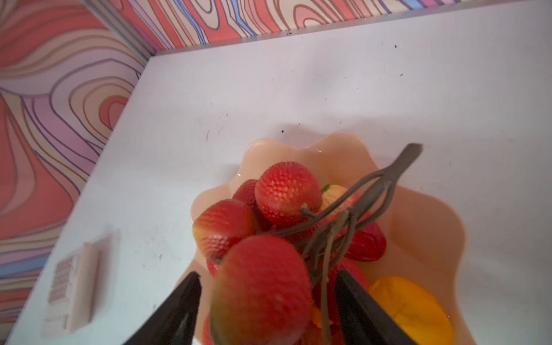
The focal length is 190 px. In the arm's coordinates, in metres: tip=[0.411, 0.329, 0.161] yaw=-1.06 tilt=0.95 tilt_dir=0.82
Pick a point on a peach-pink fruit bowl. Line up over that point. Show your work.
Peach-pink fruit bowl: pixel (422, 226)
Going straight down, the gripper lands at: (314, 271)
Offset right in the image ≈ 0.096 m
Offset up in the image ≈ 0.032 m
Image right, in the arm's axes = (cos(yaw), sin(yaw)) = (cos(-1.06), sin(-1.06)) = (0.489, -0.872)
Image up, in the arm's axes = (-sin(yaw), cos(yaw)) = (0.872, 0.489)
Move = offset right * image right + offset up * image up = 0.096 * (0.489, -0.872) + 0.032 * (0.872, 0.489) = (0.075, -0.068) m
New position = tip + move = (0.411, 0.329) + (0.075, -0.068) = (0.486, 0.261) m
Distance to move = sqrt(0.075^2 + (-0.068)^2) = 0.101 m
Lined up before moving (within 0.02 m)? 0.101 >= 0.02, so no
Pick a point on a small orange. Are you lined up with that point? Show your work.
Small orange: pixel (415, 309)
Going straight down, the gripper lands at: (314, 271)
Offset right in the image ≈ 0.073 m
Offset up in the image ≈ -0.018 m
Image right, in the arm's axes = (cos(yaw), sin(yaw)) = (cos(-1.06), sin(-1.06)) = (0.489, -0.872)
Image up, in the arm's axes = (-sin(yaw), cos(yaw)) = (0.872, 0.489)
Move = offset right * image right + offset up * image up = 0.073 * (0.489, -0.872) + (-0.018) * (0.872, 0.489) = (0.020, -0.072) m
New position = tip + move = (0.411, 0.329) + (0.020, -0.072) = (0.431, 0.257) m
Distance to move = sqrt(0.020^2 + (-0.072)^2) = 0.075 m
Lined up (within 0.02 m)? 0.075 >= 0.02, so no
